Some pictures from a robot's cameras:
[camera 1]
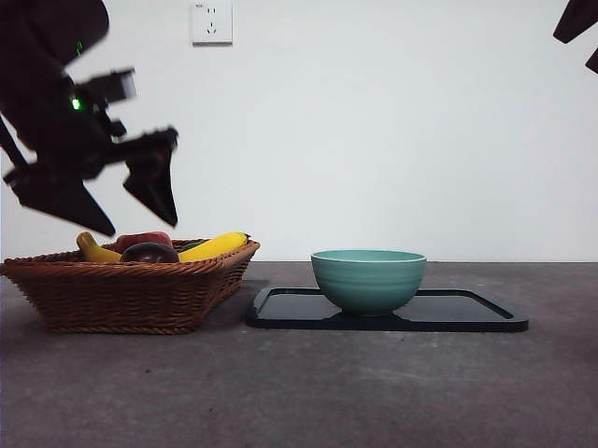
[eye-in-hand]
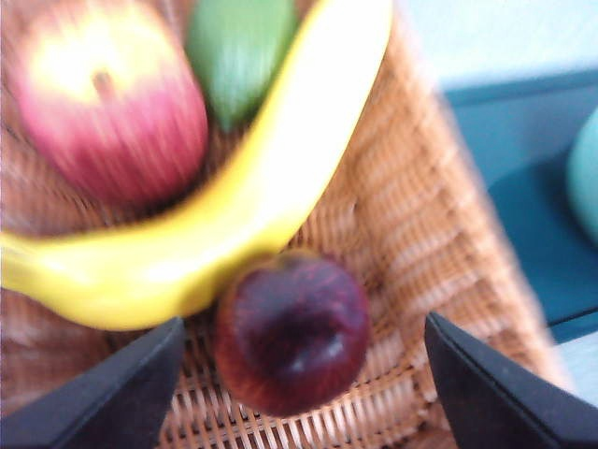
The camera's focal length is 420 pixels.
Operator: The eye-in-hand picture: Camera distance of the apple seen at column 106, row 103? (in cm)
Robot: 16.0 cm
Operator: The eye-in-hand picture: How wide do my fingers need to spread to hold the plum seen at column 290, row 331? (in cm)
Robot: 5.7 cm
